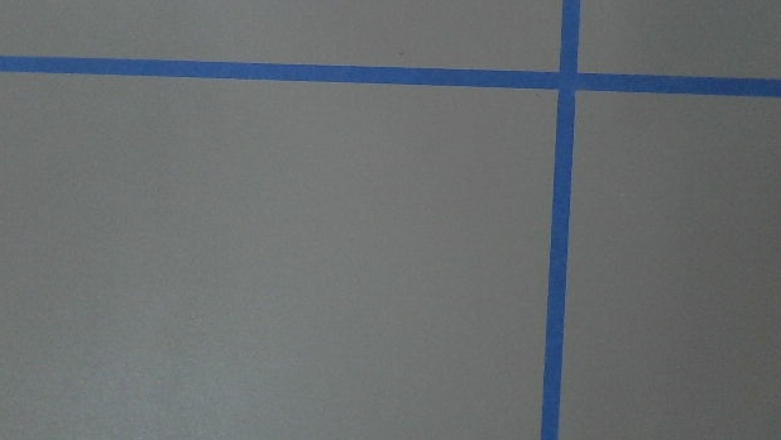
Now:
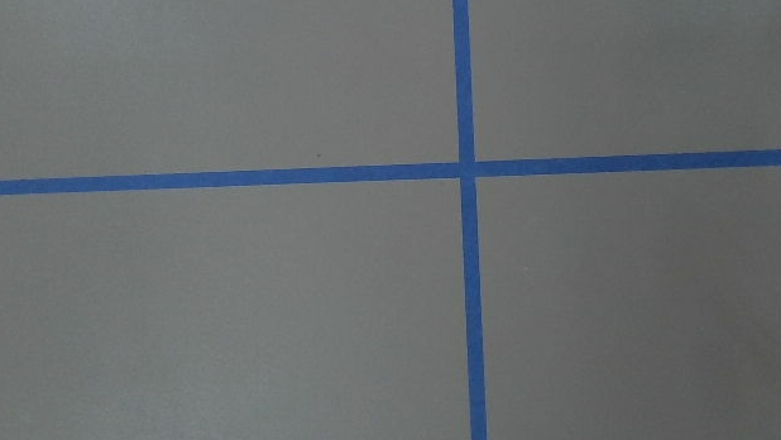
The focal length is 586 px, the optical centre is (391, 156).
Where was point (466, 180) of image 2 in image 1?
[566, 92]
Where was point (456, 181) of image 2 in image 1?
[554, 93]
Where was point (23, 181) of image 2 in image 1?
[72, 59]
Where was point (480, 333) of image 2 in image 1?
[565, 259]
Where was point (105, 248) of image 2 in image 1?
[160, 139]
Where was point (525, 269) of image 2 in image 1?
[620, 195]
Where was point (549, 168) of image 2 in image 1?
[658, 86]
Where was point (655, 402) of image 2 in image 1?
[746, 346]
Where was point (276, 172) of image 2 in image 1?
[353, 69]
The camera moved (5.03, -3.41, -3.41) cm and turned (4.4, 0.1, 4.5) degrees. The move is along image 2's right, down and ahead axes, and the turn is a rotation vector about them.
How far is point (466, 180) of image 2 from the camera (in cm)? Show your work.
In image 1: (566, 92)
Lens distortion: small
Without the rotation = (566, 92) rotated by (-4.4, -0.1, -4.5) degrees = (560, 124)
Disparity in x = 560 - 466 = 94 px
Pixels from centre = 560 - 391 = 169 px
Depth = (focal length * move right - pixels from centre * move ahead) / disparity = (586 * 5.03 - 169 * (-3.41)) / 94 = (2947.58 - (-576.29)) / 94 = 3523.87 / 94 = 37.5 cm
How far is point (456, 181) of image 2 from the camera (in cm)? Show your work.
In image 1: (554, 93)
Lens distortion: small
Without the rotation = (554, 93) rotated by (-4.4, -0.1, -4.5) degrees = (548, 126)
Disparity in x = 548 - 456 = 92 px
Pixels from centre = 548 - 391 = 157 px
Depth = (focal length * move right - pixels from centre * move ahead) / disparity = (586 * 5.03 - 157 * (-3.41)) / 92 = (2947.58 - (-535.37)) / 92 = 3482.95 / 92 = 37.9 cm
